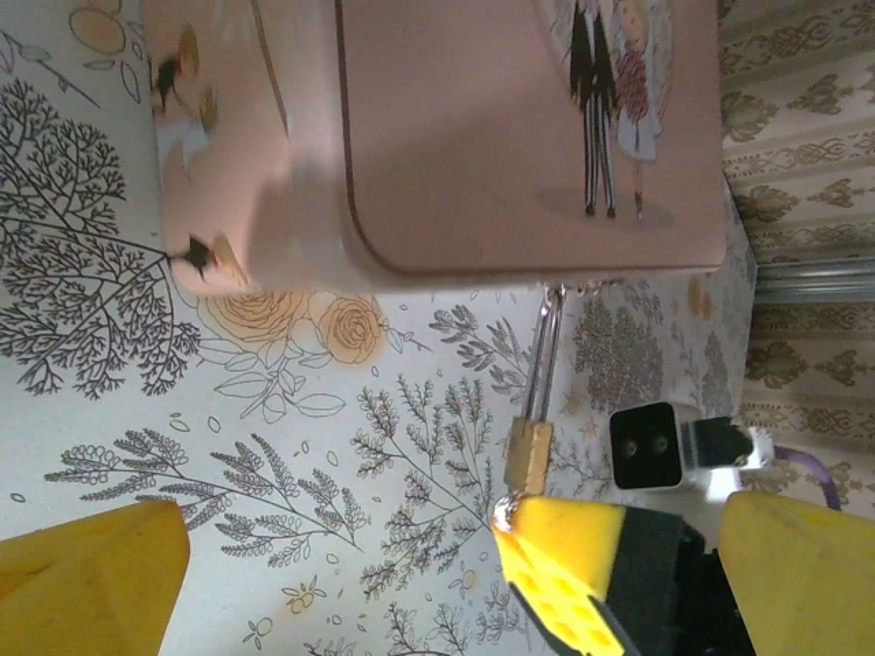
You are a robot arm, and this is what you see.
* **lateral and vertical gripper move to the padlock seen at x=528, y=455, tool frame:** Right by 2.9cm and down by 5.3cm.
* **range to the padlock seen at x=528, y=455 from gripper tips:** 10.3cm.
